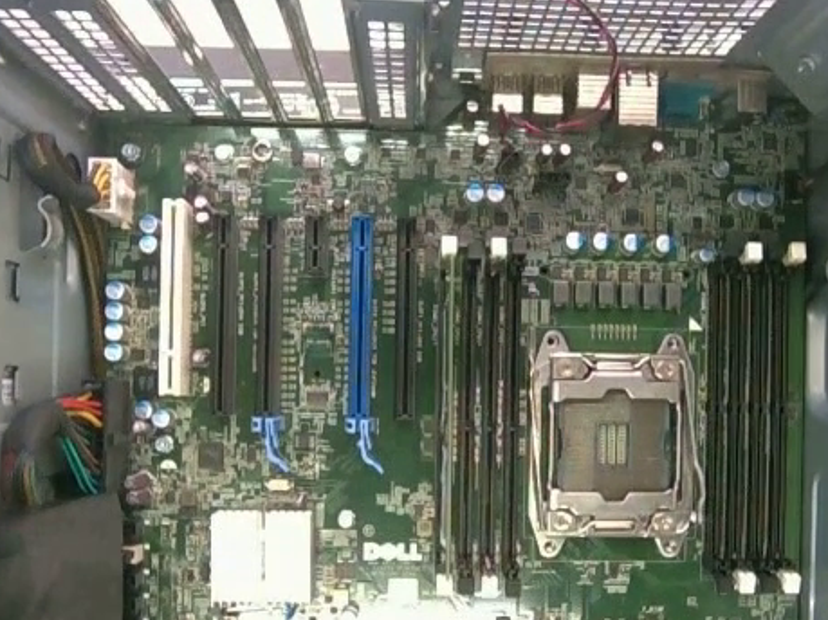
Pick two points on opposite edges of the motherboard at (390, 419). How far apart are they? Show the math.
True span ≈ 30.9 cm
Edge pixels: (136, 416), (800, 424)
Apparent span = √((800 − 136)² + (424 − 416)²) = 664 px
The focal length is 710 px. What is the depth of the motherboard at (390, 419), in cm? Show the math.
Depth = focal length × true span ÷ apparent span = 710 × 30.9 ÷ 664 = 33.0 cm
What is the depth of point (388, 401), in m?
0.33
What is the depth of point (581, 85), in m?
0.30
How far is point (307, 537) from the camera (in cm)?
32.1
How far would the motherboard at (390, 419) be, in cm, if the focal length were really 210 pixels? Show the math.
Depth = focal length × true span ÷ apparent span = 210 × 30.9 ÷ 664 = 9.8 cm
